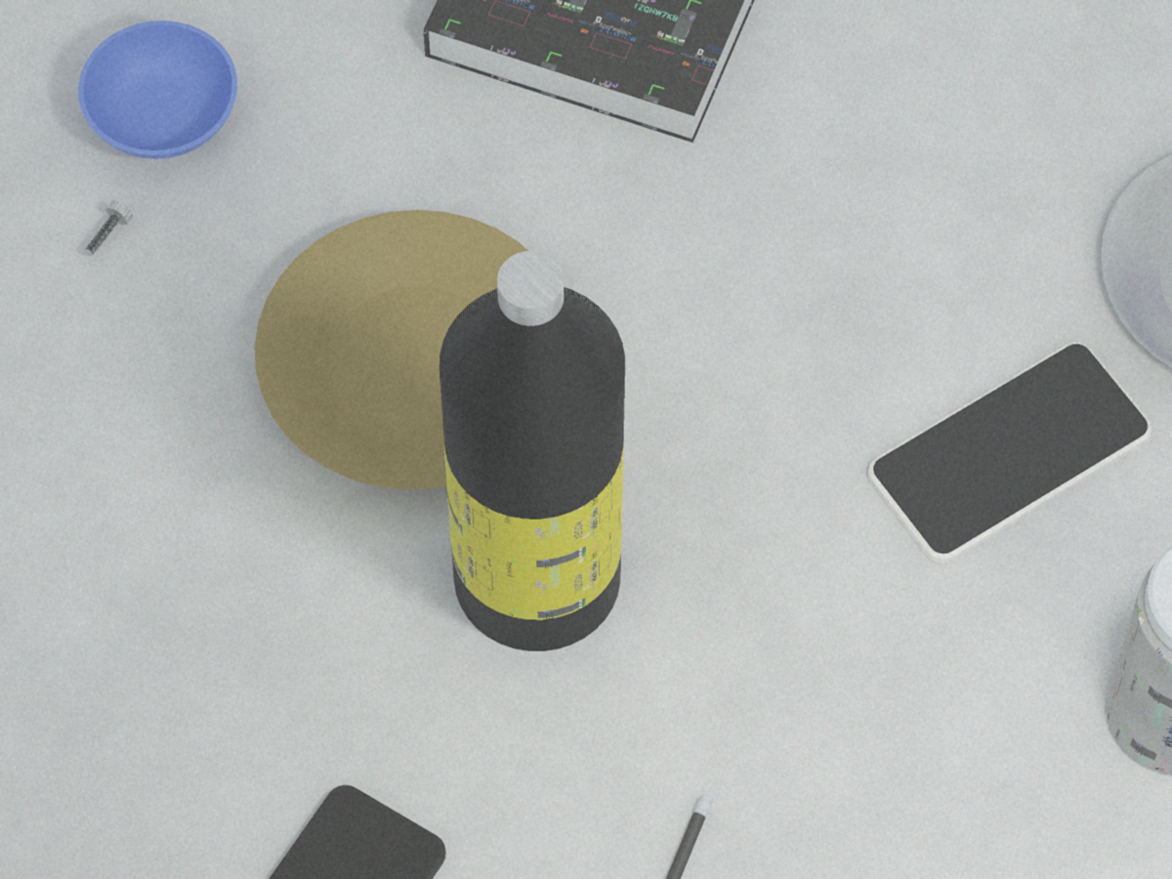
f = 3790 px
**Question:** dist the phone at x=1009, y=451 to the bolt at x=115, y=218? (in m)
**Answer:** 0.50 metres

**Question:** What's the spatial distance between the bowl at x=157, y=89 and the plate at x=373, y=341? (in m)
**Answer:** 0.20 metres

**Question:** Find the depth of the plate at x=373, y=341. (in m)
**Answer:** 2.05 metres

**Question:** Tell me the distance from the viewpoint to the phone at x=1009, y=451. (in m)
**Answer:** 2.02 metres

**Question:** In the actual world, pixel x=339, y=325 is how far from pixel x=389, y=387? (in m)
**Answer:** 0.05 metres

